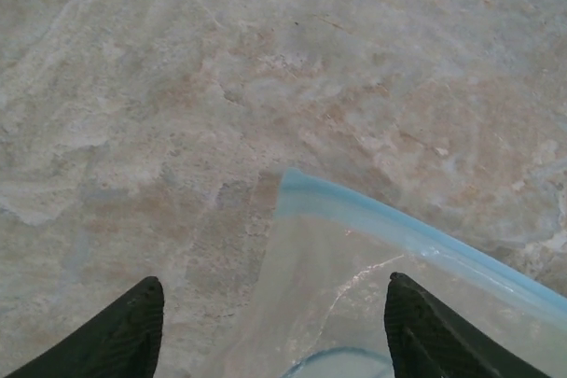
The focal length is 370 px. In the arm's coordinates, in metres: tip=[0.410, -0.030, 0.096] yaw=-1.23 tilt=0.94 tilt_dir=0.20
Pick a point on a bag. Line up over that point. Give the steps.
Bag: at (311, 321)
Going straight down, the gripper lands at: (240, 316)
Error right in the picture ≈ 0.035 m
Error up in the picture ≈ -0.002 m
Picture right, in the arm's axes = (cos(yaw), sin(yaw)) = (cos(-1.23), sin(-1.23)) = (0.334, -0.942)
Picture up, in the arm's axes = (-sin(yaw), cos(yaw)) = (0.942, 0.334)
Move = error right × picture right + error up × picture up = 0.035 × (0.334, -0.942) + (-0.002) × (0.942, 0.334) = (0.010, -0.034) m
New position = tip + move = (0.410, -0.030) + (0.010, -0.034) = (0.420, -0.064) m
Distance to move = √(0.010² + (-0.034)²) = 0.035 m
Lined up before the move (within 0.02 m)? 0.035 ≥ 0.02, so no
